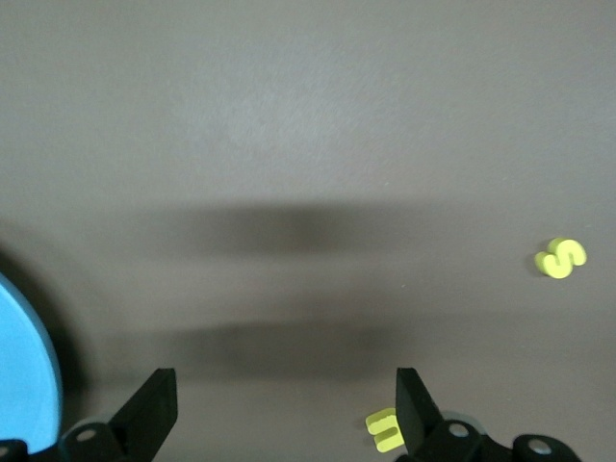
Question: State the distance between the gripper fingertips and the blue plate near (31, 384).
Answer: 15.9 centimeters

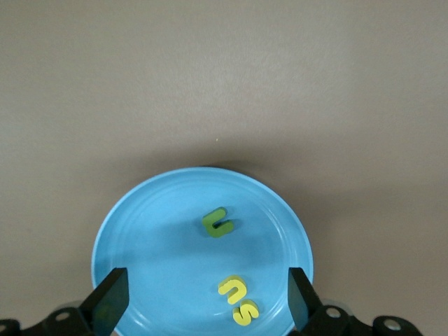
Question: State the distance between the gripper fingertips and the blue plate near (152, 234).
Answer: 10.8 centimeters

